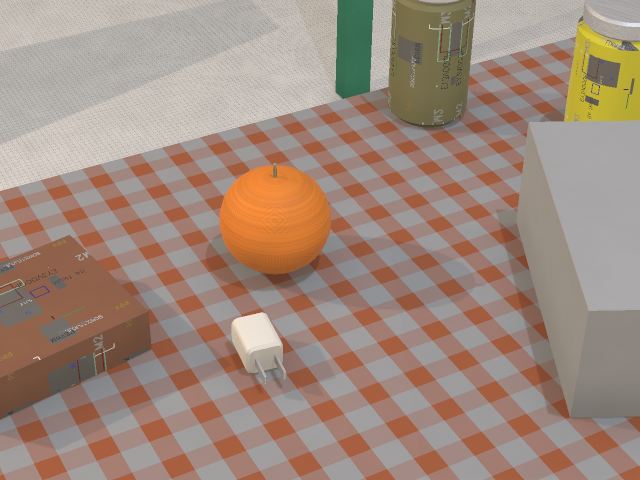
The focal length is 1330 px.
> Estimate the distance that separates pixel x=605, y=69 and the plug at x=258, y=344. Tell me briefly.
A string stretched from pixel x=605, y=69 to the plug at x=258, y=344 would measure 34.5 cm.
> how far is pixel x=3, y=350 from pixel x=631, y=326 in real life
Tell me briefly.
Taking depth into account, pixel x=631, y=326 and pixel x=3, y=350 are 37.4 cm apart.
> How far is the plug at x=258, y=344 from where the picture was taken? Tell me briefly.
Relative to the camera, the plug at x=258, y=344 sits at a depth of 83.2 cm.
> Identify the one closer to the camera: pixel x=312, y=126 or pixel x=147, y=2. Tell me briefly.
From the camera's viewpoint, the closer of pixel x=312, y=126 and pixel x=147, y=2 is pixel x=312, y=126.
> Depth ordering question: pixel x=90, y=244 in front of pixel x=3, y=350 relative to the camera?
no
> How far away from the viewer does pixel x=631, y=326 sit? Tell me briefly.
Pixel x=631, y=326 lies at roughly 77.2 cm from the camera.
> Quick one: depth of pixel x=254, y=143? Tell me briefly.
The camera is separated from pixel x=254, y=143 by 105.9 cm.
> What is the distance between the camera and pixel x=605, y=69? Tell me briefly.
The distance between the lens and pixel x=605, y=69 is 97.9 cm.
